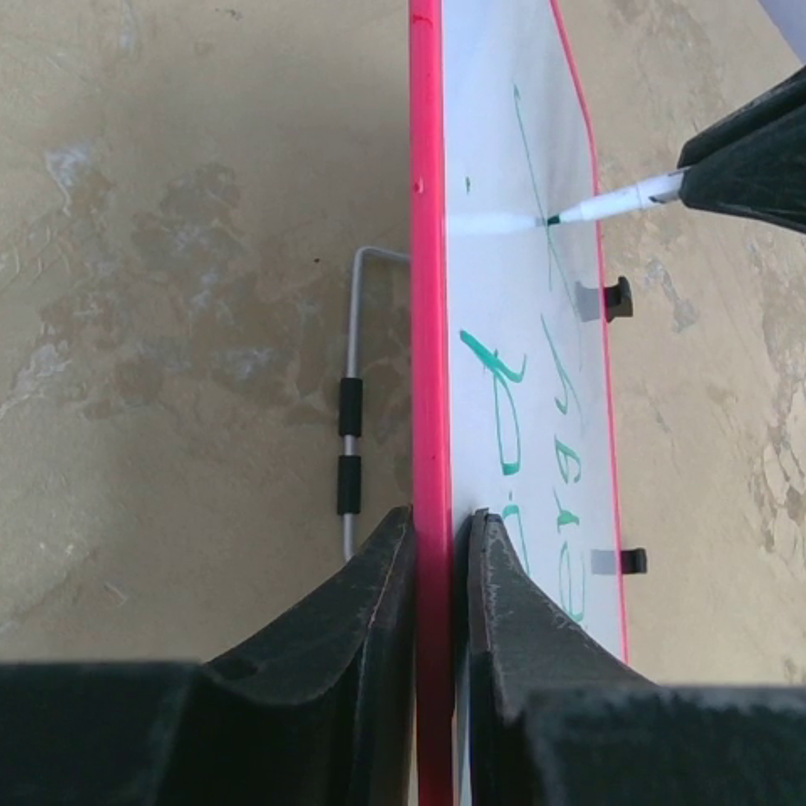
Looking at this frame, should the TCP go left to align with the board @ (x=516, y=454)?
no
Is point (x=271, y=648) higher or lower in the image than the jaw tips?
Point (x=271, y=648) is lower in the image.
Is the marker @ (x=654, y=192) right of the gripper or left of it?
Right!
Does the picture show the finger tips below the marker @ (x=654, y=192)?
Yes.
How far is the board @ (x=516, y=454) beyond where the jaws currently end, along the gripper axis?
Around 34 millimeters to go.
